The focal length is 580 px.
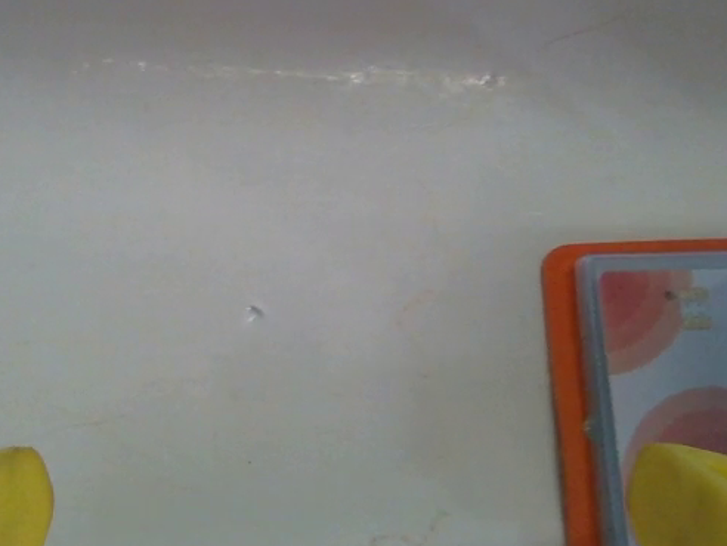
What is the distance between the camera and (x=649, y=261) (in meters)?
0.172

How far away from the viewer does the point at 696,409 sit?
6.43 inches

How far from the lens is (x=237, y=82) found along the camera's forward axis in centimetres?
16.5

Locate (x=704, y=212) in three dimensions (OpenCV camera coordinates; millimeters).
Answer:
(104, -19, 182)

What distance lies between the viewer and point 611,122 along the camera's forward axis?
0.597ft

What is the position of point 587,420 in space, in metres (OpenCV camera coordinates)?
(0.061, 0.040, 0.163)

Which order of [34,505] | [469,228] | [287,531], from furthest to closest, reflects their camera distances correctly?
[469,228], [287,531], [34,505]

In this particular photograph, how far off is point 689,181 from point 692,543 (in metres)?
0.132

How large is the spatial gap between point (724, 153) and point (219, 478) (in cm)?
17.9

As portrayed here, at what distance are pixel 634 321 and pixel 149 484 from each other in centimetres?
13.7

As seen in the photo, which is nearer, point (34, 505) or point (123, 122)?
point (34, 505)

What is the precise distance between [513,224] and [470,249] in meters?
0.015

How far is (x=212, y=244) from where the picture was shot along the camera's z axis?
6.17 inches

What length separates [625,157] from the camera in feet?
0.593

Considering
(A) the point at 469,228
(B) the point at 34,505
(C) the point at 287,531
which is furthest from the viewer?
(A) the point at 469,228

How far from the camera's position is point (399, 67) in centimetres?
17.4

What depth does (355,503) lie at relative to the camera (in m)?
0.152

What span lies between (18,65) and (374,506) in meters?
0.156

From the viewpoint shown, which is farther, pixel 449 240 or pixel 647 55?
pixel 647 55

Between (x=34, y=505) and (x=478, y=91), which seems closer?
(x=34, y=505)

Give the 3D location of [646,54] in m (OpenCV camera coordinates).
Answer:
(0.090, -0.070, 0.188)

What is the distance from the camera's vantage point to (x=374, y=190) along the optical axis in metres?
0.166

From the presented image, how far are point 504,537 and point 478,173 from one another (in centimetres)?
10.0
